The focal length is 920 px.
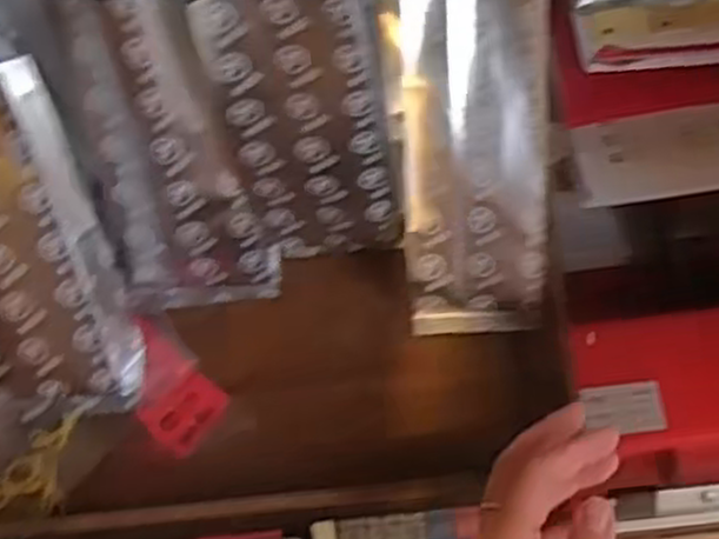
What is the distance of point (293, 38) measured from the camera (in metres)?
0.447

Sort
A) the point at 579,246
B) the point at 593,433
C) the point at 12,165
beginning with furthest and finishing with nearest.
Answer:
the point at 579,246
the point at 12,165
the point at 593,433

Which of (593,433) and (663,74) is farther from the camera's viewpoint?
(663,74)

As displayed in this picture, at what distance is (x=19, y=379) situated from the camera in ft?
1.796

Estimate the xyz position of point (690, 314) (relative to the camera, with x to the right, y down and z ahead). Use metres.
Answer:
(0.250, 0.034, 0.675)

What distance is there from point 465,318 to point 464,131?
0.116 meters

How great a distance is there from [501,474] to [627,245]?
28.3 cm

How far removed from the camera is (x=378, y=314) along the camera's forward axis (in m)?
0.569

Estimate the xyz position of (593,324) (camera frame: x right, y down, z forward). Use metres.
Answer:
(0.177, 0.040, 0.681)

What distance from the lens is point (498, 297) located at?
53.4 centimetres

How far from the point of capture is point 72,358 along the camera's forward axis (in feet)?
1.760

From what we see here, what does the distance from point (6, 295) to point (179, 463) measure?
0.431 feet

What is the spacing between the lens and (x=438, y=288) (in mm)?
538

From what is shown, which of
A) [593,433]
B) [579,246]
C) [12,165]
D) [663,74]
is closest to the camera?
[593,433]

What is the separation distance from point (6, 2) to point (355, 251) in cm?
24.4

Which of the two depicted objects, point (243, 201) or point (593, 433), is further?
point (243, 201)

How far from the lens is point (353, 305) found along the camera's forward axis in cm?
57.5

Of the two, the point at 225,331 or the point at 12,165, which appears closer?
the point at 12,165

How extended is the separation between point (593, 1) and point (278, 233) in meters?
0.236

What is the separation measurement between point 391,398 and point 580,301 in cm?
20.3

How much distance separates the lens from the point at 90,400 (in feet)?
1.876

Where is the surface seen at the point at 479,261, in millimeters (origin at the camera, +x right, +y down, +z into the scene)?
(70, -5, 526)

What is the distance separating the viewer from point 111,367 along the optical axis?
21.41 inches
